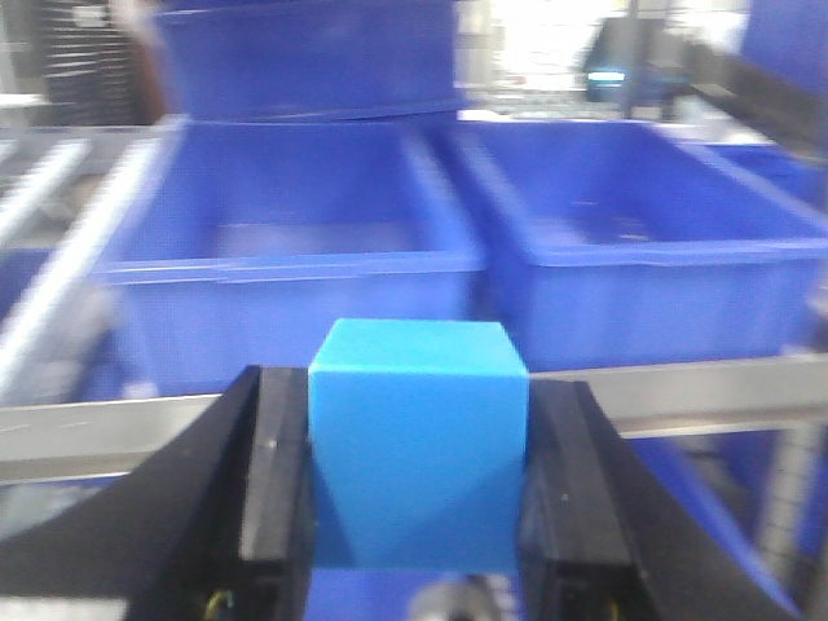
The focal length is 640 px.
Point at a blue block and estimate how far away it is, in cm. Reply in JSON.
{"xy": [415, 427], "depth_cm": 10.2}
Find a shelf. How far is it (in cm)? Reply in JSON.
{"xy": [699, 388], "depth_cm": 71.5}
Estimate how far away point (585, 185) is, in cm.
108.0
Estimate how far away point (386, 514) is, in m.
0.107
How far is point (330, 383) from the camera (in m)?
0.100
